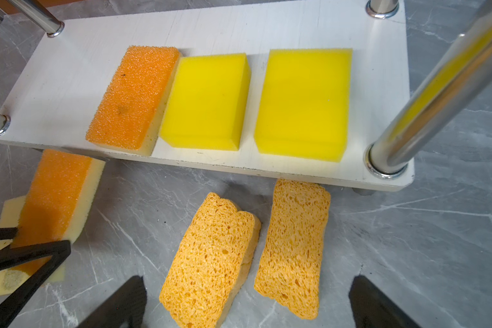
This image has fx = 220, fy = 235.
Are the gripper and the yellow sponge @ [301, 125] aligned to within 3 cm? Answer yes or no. No.
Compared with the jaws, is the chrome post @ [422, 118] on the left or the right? Right.
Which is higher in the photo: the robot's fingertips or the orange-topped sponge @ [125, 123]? The orange-topped sponge @ [125, 123].
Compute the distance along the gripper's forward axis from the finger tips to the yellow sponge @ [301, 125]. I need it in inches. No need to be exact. About 4 in.
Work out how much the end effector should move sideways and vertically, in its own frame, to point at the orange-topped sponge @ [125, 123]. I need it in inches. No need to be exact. Left by 5 in, up by 1 in.
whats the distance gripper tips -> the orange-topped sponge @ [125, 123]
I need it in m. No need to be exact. About 0.20 m.
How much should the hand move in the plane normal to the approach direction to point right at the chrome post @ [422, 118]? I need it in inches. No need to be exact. Right by 3 in, up by 2 in.
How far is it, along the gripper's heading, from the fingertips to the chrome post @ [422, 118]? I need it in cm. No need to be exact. About 4 cm.
